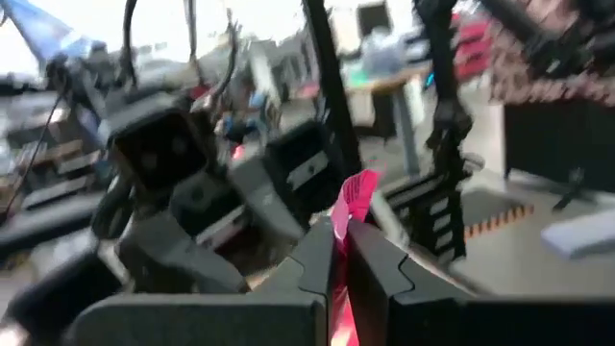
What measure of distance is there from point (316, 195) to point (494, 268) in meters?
1.714

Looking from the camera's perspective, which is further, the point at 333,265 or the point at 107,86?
the point at 107,86

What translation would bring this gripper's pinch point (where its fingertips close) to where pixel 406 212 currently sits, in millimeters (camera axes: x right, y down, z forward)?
(192, 58, 541)

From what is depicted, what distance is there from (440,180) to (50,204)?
41.89 inches

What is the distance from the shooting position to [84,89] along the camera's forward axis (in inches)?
13.53

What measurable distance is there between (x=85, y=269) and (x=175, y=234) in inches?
2.40

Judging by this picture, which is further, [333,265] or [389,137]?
[389,137]

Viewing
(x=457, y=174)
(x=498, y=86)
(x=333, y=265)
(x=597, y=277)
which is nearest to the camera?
(x=333, y=265)

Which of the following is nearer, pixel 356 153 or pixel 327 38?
pixel 327 38

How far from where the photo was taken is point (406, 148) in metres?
2.618

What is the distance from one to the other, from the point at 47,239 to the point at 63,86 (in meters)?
0.591

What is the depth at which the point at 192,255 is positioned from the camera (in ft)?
0.447

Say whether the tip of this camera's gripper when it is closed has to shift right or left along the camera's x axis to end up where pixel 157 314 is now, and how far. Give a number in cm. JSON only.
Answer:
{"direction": "left", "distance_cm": 2.8}

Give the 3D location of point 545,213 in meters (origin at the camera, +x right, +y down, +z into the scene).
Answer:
(1.435, 0.230, 1.883)

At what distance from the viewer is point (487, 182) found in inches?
96.75

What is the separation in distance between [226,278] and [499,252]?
75.67 inches

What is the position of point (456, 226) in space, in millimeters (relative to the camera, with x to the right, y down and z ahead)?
(330, 113, 698)

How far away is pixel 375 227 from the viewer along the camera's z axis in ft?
1.932

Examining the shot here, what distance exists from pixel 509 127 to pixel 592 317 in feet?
8.965

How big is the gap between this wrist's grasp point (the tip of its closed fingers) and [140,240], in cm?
9.6

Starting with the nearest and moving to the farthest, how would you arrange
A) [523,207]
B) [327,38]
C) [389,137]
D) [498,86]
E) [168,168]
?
1. [168,168]
2. [327,38]
3. [523,207]
4. [498,86]
5. [389,137]

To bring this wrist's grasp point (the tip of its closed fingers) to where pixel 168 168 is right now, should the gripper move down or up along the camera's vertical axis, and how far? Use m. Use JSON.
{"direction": "up", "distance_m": 0.023}

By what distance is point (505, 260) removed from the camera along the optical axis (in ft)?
5.262

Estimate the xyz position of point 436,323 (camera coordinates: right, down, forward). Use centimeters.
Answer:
(1.7, 2.0, 4.1)

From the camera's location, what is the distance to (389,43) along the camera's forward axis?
2121 mm

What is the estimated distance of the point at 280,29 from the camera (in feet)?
12.404

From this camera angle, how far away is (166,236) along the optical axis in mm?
148
